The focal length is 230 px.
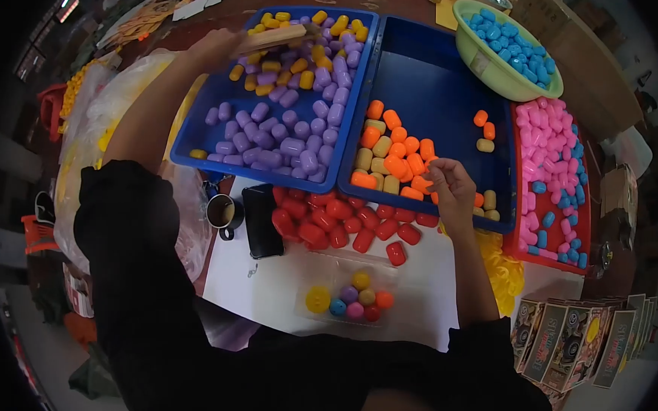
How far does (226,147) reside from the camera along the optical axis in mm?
469

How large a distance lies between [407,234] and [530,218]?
339 millimetres

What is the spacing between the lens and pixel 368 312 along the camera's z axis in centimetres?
37.6

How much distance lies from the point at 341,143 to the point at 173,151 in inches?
14.78

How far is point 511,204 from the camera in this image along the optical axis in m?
0.366

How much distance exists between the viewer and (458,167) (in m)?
0.287

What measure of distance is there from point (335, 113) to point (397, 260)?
308mm

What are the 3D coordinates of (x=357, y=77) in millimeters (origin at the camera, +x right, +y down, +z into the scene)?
(58, -275, 441)

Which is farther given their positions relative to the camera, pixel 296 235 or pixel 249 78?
pixel 249 78

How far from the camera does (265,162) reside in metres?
0.433

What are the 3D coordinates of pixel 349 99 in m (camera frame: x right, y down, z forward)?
(0.039, -0.213, 0.434)

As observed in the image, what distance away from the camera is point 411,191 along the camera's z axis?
0.431m

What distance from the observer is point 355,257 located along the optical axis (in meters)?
0.435

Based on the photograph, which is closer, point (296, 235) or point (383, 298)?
point (383, 298)

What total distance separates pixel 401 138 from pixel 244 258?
15.77 inches

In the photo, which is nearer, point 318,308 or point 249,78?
point 318,308

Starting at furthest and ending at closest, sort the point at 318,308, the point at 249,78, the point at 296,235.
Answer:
the point at 249,78
the point at 296,235
the point at 318,308

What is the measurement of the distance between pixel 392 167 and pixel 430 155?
4.05 inches

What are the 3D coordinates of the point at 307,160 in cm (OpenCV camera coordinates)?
(-3.8, -8.1, 41.3)

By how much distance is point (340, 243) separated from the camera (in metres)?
0.427

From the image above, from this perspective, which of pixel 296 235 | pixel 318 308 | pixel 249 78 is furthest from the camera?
pixel 249 78

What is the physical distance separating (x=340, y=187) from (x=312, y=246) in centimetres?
11.8

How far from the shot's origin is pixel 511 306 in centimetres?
38.0
